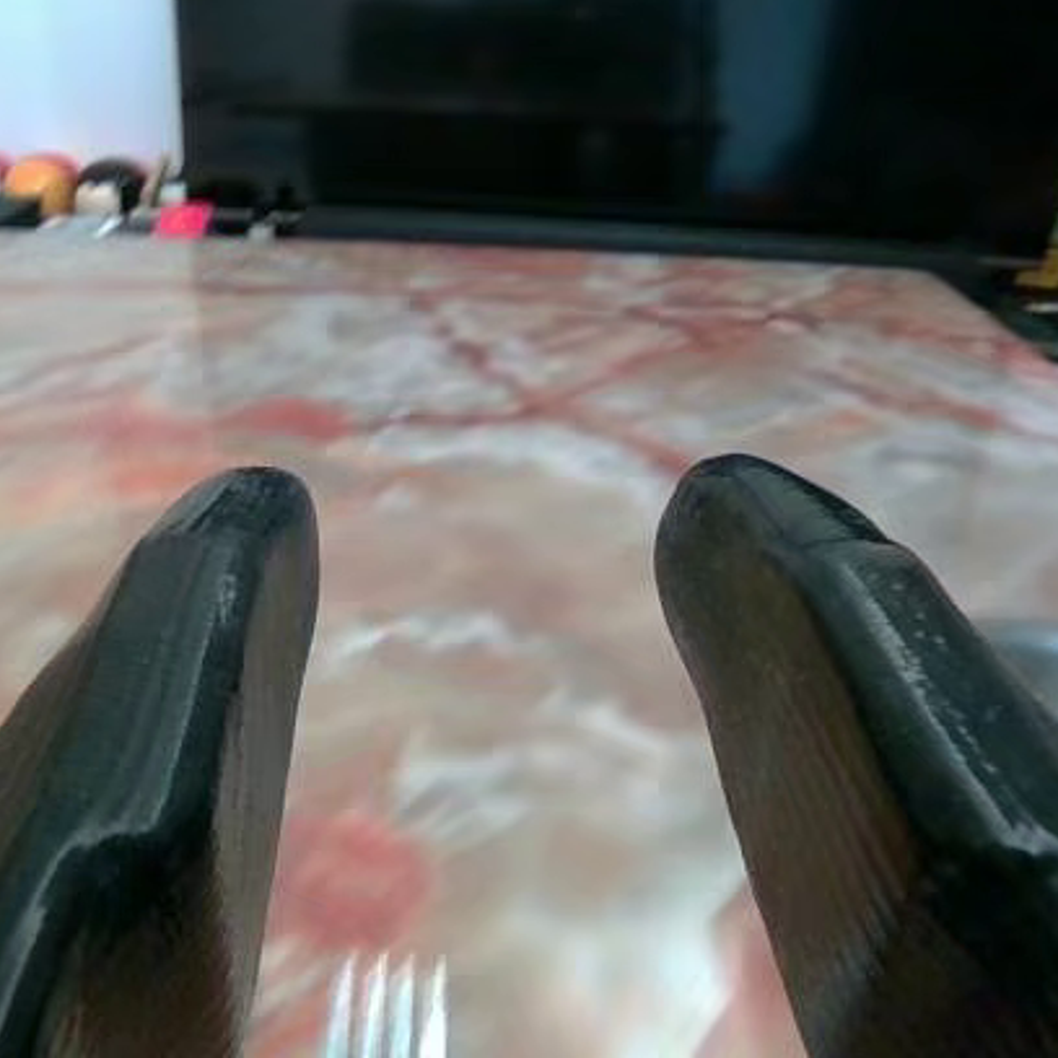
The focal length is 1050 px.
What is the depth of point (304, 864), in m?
0.26
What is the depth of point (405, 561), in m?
0.39
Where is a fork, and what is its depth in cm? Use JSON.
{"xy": [382, 1012], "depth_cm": 22.1}
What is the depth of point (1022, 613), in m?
0.37
